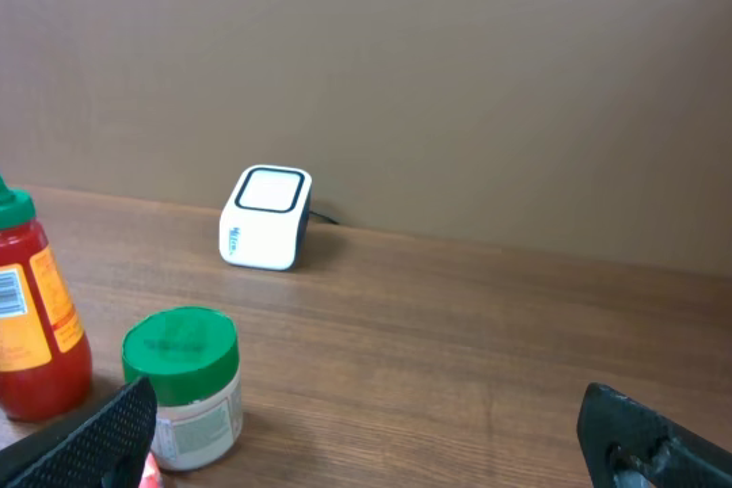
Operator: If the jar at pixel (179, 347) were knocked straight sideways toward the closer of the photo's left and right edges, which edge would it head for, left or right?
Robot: Left
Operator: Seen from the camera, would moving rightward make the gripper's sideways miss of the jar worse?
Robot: Yes
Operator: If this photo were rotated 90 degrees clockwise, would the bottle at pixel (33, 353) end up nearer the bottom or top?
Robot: Top
